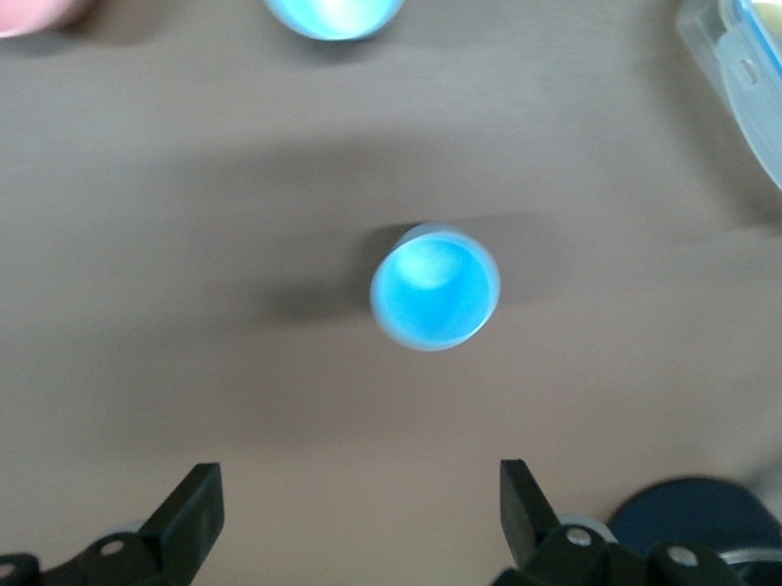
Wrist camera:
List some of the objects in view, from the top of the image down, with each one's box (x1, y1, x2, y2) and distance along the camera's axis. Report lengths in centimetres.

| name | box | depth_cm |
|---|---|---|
| clear plastic container | [678, 0, 782, 189] | 27.3 |
| blue plastic cup | [370, 223, 501, 350] | 38.5 |
| dark blue round object | [608, 477, 782, 557] | 40.0 |

